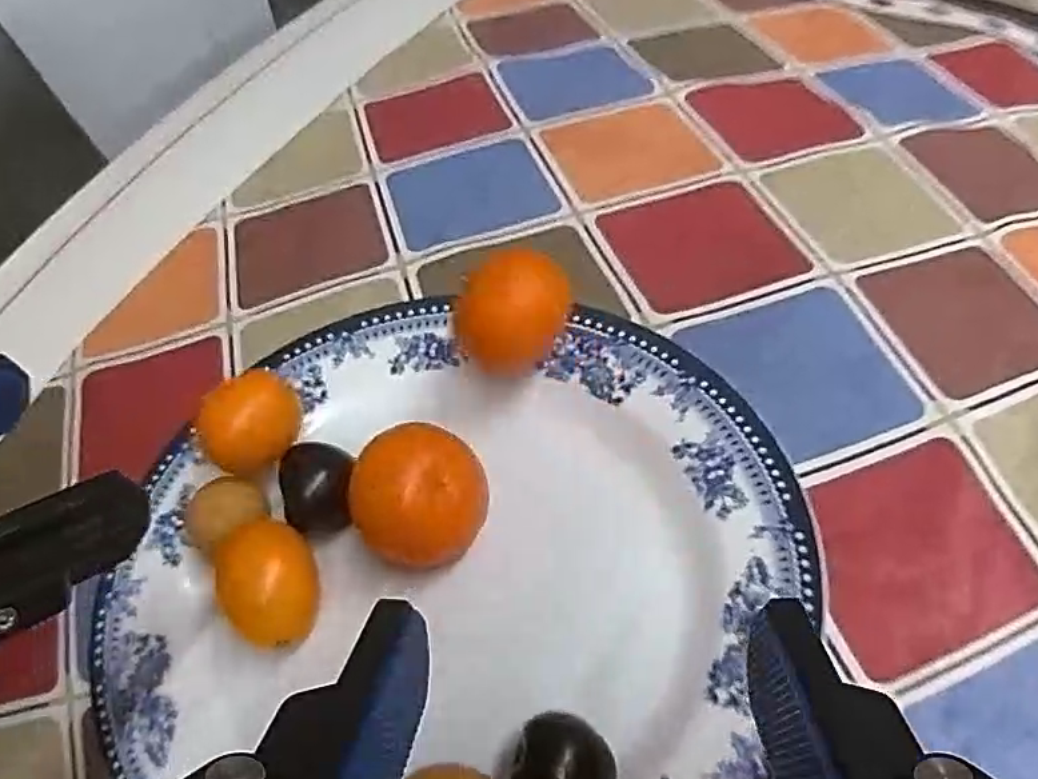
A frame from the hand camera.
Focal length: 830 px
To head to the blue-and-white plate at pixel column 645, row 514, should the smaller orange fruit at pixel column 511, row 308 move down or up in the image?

down

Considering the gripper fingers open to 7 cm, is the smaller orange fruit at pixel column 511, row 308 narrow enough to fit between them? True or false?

true

